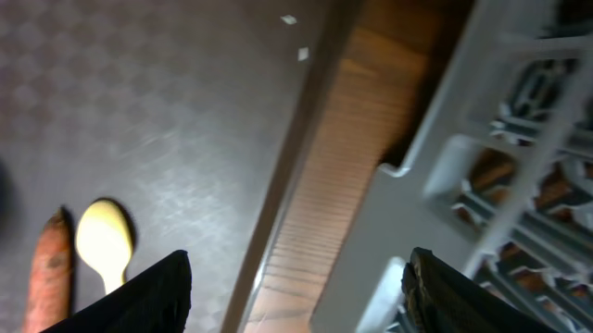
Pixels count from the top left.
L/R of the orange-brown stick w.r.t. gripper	Left
